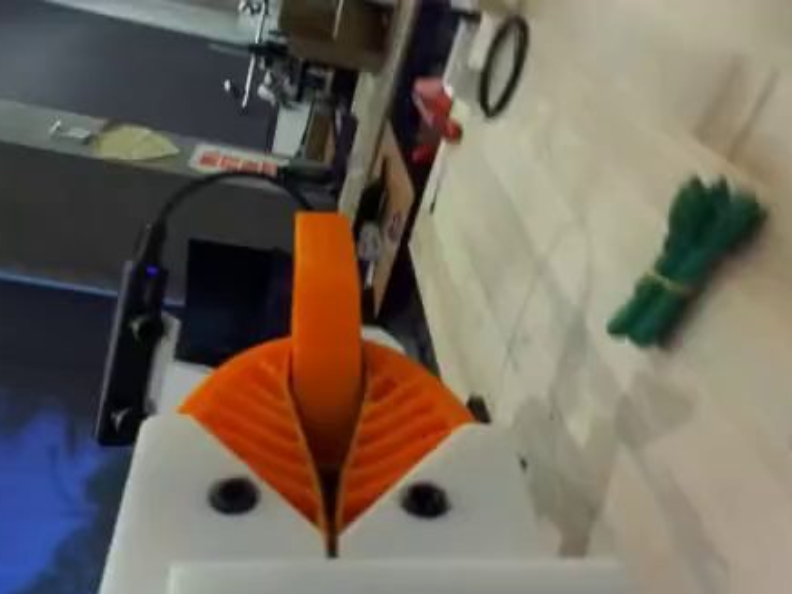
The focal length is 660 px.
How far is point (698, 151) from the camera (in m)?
0.362
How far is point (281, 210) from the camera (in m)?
3.253
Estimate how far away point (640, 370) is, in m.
0.379
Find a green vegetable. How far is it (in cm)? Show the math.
Pixel: (687, 258)
Endpoints: (646, 346), (731, 186)
Span in pixels = √((731 - 646)² + (346 - 186)²) = 181 px
True span ≈ 8.9 cm
Depth = focal length · true span / span in pixels = 660 · 8.9 / 181 = 32.5 cm
